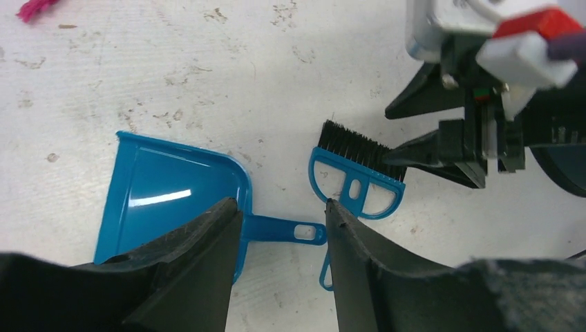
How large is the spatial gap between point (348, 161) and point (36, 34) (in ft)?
0.947

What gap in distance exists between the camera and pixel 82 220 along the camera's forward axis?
23.1cm

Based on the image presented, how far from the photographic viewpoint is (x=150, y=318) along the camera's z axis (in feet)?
0.202

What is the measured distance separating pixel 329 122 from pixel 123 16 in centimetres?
21.0

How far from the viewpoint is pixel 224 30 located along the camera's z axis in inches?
11.25

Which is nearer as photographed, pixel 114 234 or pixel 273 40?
pixel 114 234

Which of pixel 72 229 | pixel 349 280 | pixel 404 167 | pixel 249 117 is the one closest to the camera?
pixel 349 280

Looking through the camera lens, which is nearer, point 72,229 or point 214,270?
point 214,270

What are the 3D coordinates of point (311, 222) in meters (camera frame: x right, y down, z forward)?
(0.018, 0.049, 0.278)

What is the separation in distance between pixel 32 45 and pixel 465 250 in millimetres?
460

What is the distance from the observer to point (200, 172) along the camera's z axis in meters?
0.260

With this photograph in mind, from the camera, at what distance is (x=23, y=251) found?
0.218 m

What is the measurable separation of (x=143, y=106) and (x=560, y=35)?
269 mm

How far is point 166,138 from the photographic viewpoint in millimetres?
258

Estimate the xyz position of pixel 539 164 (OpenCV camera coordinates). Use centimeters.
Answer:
(32.9, -0.6, 39.2)

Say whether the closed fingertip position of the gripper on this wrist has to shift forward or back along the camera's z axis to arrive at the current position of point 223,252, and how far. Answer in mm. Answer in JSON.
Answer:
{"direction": "back", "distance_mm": 34}

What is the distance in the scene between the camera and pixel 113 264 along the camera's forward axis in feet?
0.220

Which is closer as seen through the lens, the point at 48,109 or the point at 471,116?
the point at 471,116

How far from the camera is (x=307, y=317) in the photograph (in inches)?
10.83

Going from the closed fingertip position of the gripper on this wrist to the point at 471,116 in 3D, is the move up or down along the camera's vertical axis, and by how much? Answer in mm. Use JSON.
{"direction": "up", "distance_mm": 45}

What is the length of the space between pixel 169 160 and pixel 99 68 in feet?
0.318

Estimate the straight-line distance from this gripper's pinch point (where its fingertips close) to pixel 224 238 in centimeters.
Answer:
4.2

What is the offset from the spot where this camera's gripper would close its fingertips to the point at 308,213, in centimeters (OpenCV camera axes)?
(2.2, 2.5, 13.9)

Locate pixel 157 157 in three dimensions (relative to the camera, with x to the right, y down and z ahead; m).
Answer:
(-0.113, -0.010, 0.252)

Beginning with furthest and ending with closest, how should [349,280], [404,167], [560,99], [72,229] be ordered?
[404,167] → [72,229] → [560,99] → [349,280]

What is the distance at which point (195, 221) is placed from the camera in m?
0.108

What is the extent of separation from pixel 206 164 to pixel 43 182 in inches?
4.83
